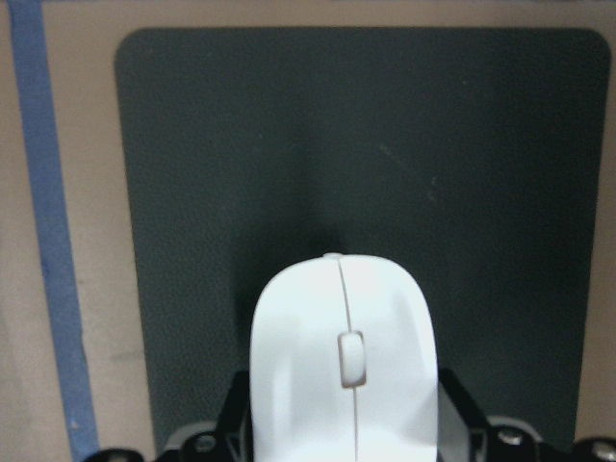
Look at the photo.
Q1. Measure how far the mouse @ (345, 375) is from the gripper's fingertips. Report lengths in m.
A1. Approx. 0.034 m

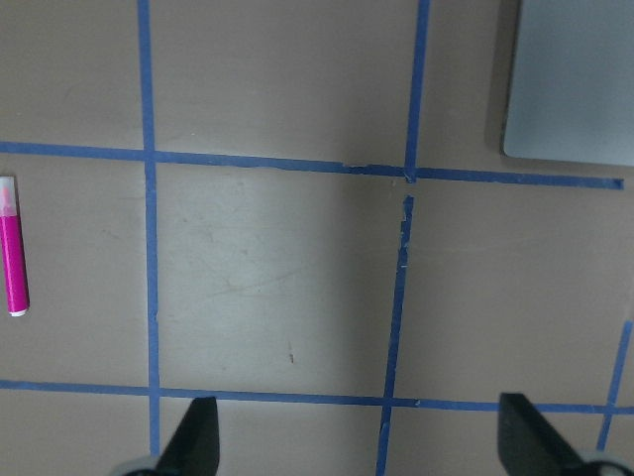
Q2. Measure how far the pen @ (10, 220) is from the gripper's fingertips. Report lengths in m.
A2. Approx. 0.406 m

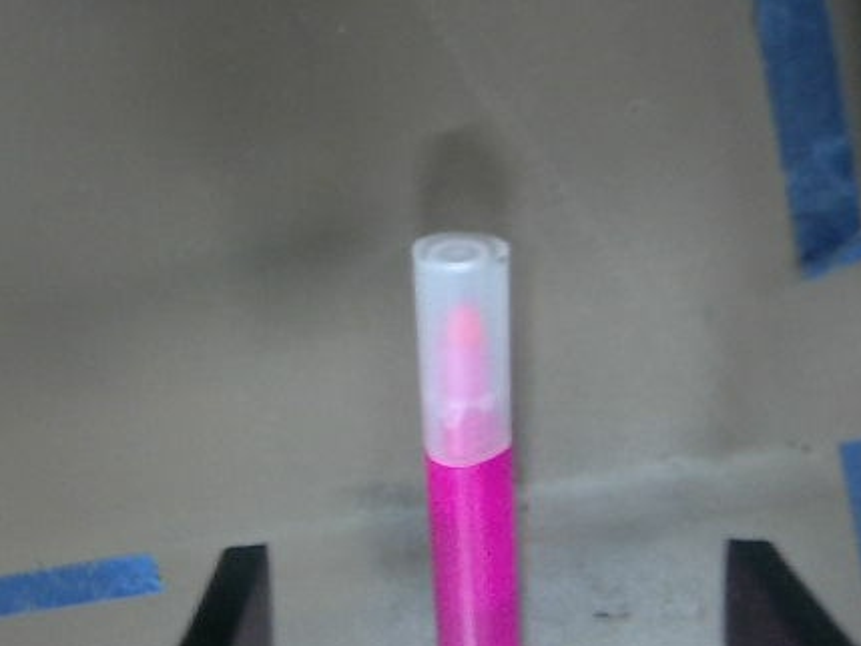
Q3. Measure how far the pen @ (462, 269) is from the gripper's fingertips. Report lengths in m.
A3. Approx. 0.055 m

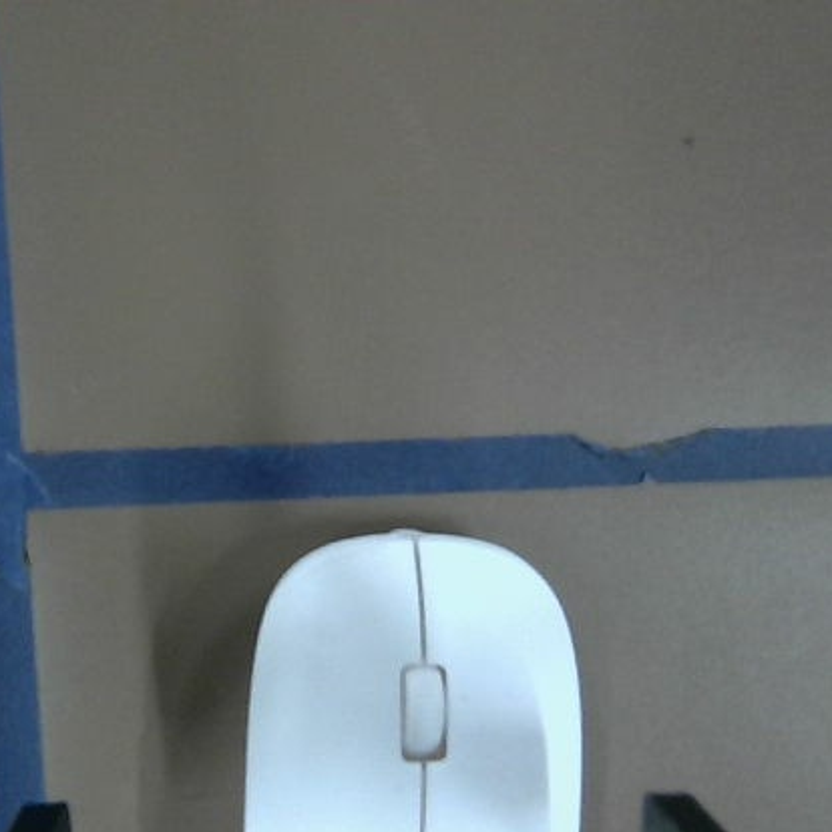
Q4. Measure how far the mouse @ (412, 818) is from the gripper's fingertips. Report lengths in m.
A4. Approx. 0.012 m

